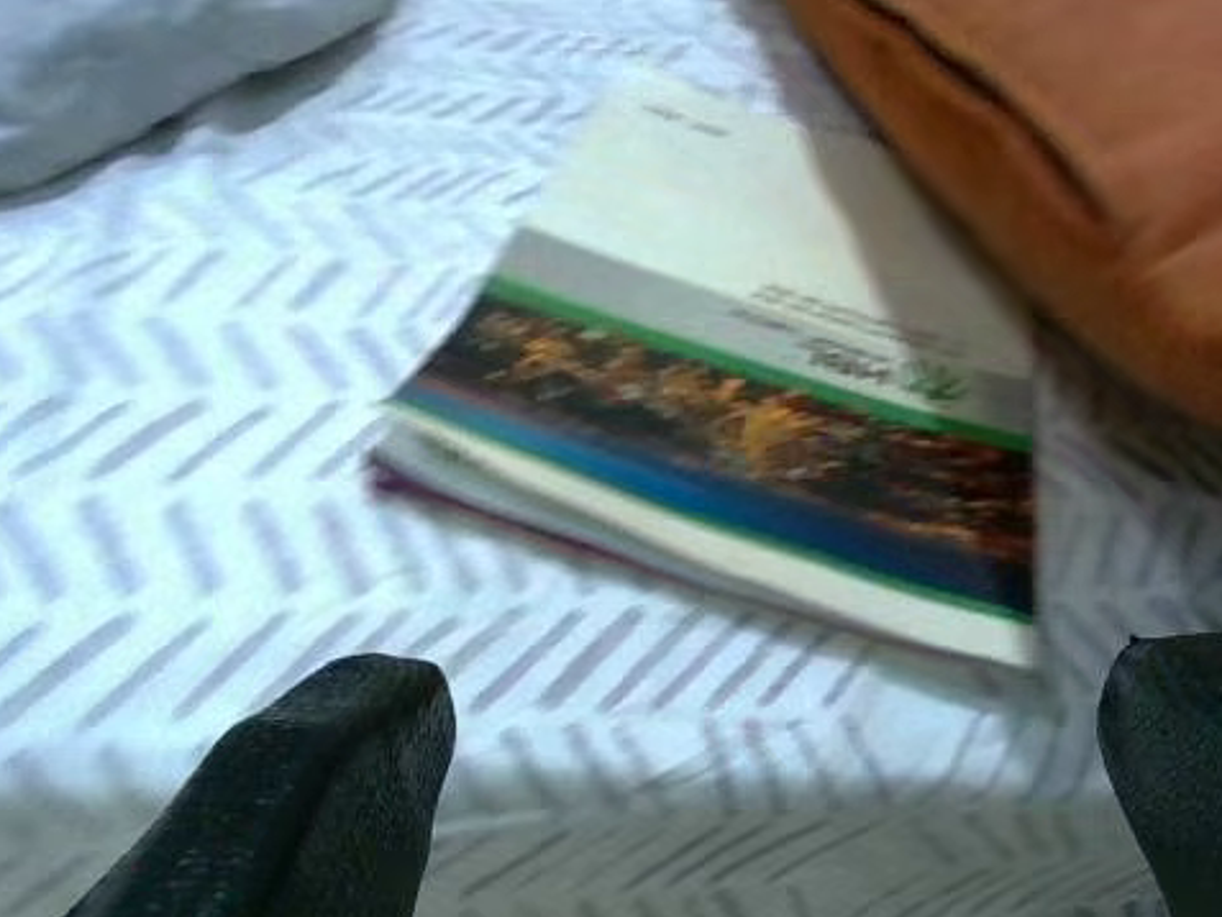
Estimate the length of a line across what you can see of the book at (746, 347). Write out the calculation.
Physical span ≈ 19.7 cm
Edges: (492, 266), (1031, 439)
Apparent span = √((1031 - 492)² + (439 - 266)²) = 566 px
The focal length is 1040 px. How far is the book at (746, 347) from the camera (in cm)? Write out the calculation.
Depth = focal length × physical span / apparent span = 1040 × 19.7 / 566 = 36.2 cm
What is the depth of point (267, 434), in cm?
30.0
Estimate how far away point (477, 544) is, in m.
0.296
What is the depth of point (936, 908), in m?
0.346
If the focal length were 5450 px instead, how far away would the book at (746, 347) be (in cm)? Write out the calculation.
Depth = focal length × physical span / apparent span = 5450 × 19.7 / 566 = 189.7 cm
